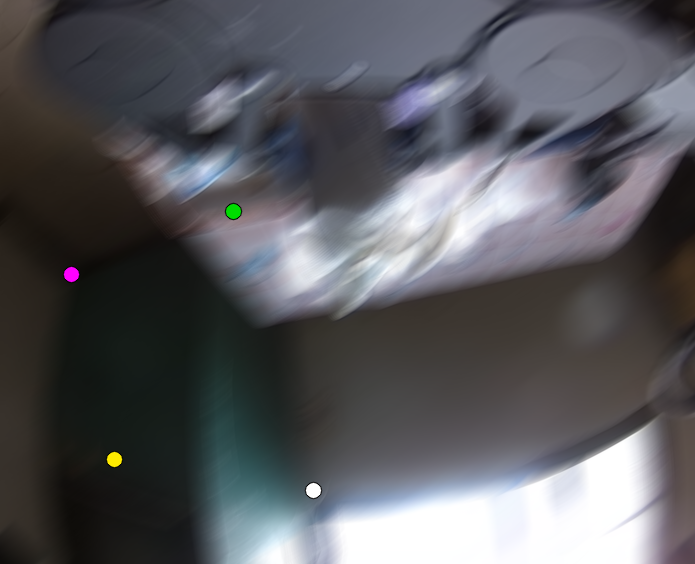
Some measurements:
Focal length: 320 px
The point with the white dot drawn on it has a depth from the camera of 38 inches.
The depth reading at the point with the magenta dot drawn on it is 40 inches.
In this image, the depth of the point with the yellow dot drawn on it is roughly 22 inches.
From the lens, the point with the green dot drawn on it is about 15 inches away.
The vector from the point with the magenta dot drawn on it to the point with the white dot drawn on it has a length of 52 inches.
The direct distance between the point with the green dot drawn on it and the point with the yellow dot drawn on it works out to 30 inches.
